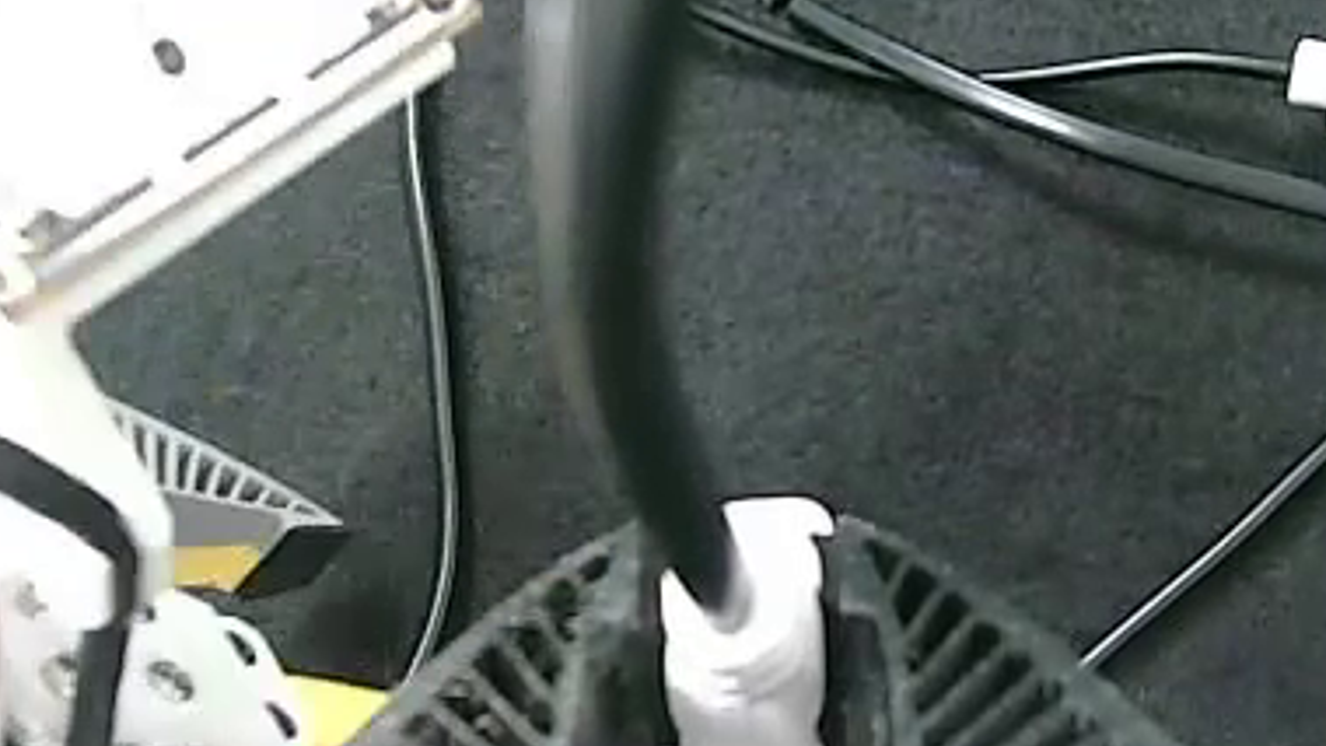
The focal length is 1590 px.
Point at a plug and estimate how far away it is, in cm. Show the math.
Position in the image: (746, 677)
Edges: (663, 660), (824, 656)
Size in pixels = √((824 - 663)² + (660 - 656)²) = 161 px
Real size ≈ 1.3 cm
Distance = focal length × real size / size in pixels = 1590 × 1.3 / 161 = 12.8 cm
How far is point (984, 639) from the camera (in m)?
0.117
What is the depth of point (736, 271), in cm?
25.0
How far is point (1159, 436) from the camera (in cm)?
23.5
